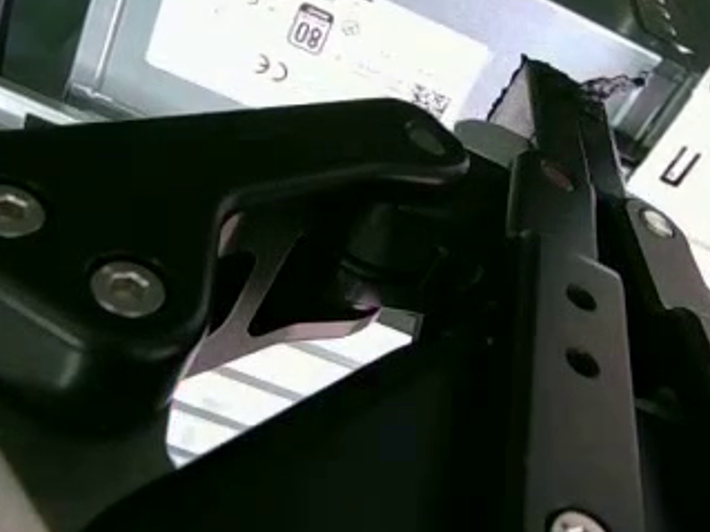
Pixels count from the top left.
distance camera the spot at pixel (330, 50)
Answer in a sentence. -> The camera is separated from the spot at pixel (330, 50) by 21.8 cm.
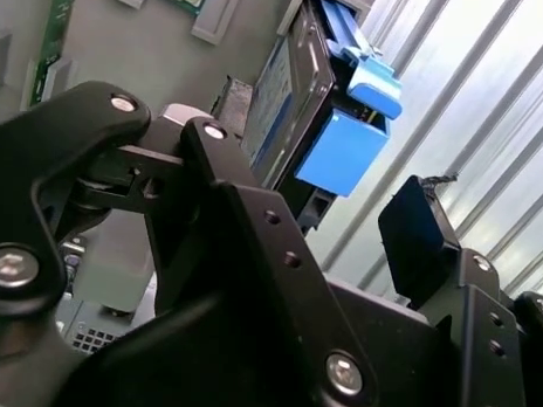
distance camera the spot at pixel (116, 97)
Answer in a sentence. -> The camera is separated from the spot at pixel (116, 97) by 10.5 cm.
